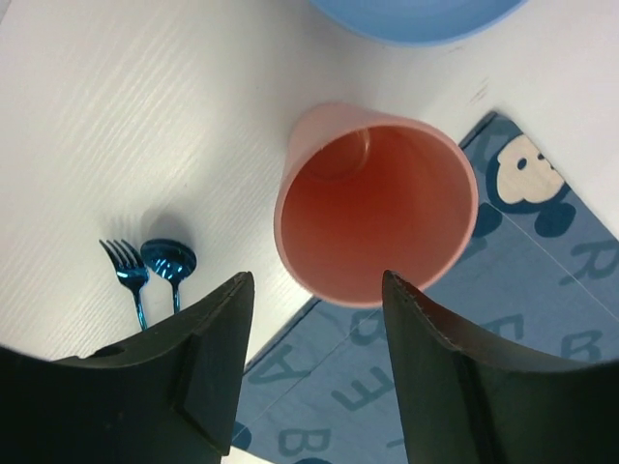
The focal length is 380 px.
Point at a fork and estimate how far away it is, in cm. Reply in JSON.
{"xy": [130, 268], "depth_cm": 29.1}
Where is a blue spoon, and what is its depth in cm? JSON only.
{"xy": [170, 258], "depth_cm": 27.5}
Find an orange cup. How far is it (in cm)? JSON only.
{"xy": [377, 197], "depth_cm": 23.9}
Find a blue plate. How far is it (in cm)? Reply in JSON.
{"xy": [394, 21], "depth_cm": 22.9}
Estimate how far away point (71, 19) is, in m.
0.220
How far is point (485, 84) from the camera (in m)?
0.262
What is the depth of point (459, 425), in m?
0.068
